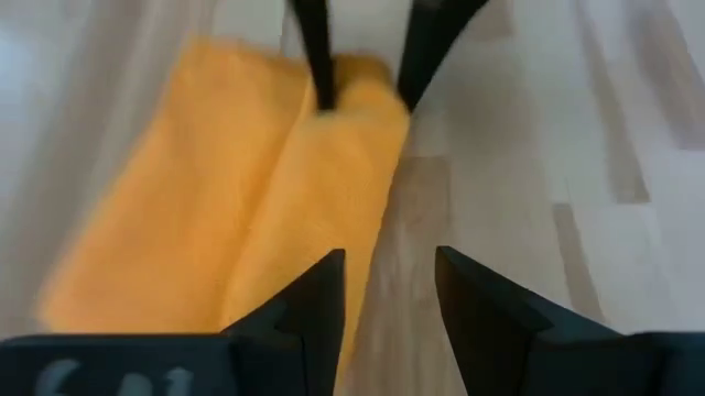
How far does the camera sit from the surface at (130, 102)?
Options: 0.189m | 0.282m
0.189m
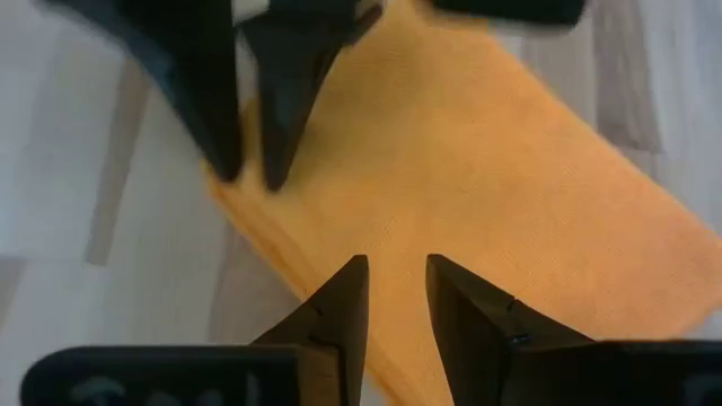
How far does the camera sit from the surface at (700, 315)?
Options: 0.164m | 0.410m | 0.259m
0.164m
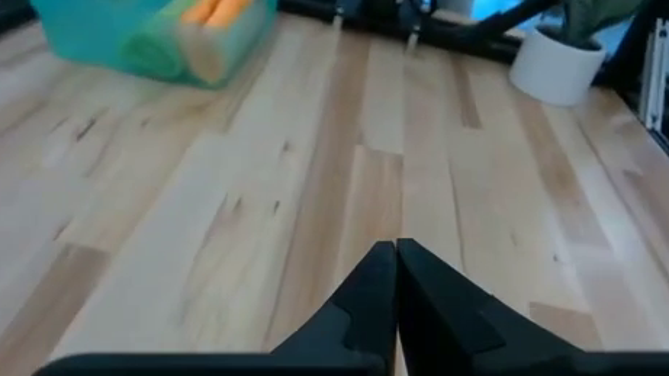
How far does the camera sit from the surface at (462, 21)?
Options: 0.168m | 0.733m | 0.351m
0.733m
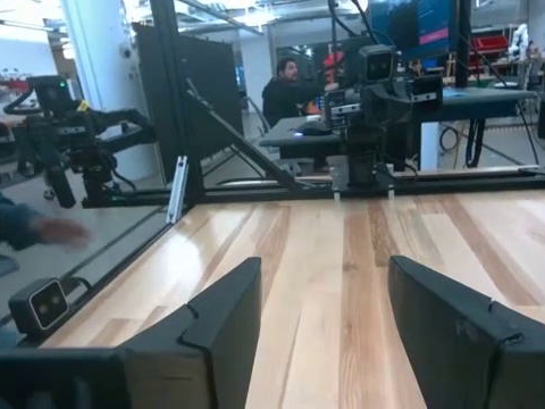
How far does the camera sit from the surface at (67, 317)?
Options: 0.220m | 0.432m
0.432m
